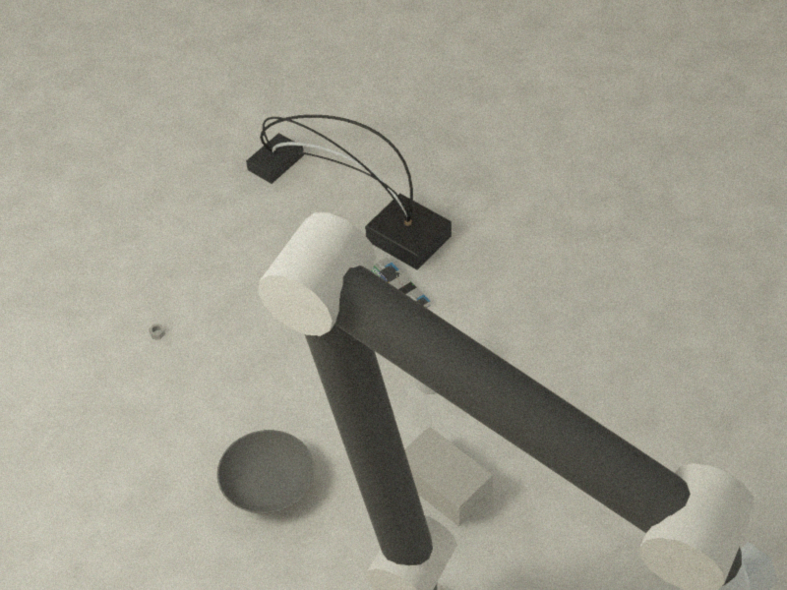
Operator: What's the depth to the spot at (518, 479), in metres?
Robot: Approximately 2.27 m.
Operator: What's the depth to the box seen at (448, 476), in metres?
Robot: Approximately 2.20 m.
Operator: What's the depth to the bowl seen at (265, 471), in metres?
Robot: Approximately 2.29 m.
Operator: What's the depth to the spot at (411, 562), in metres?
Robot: Approximately 1.90 m.
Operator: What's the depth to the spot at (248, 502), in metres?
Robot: Approximately 2.24 m.
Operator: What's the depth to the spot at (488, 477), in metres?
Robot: Approximately 2.20 m.
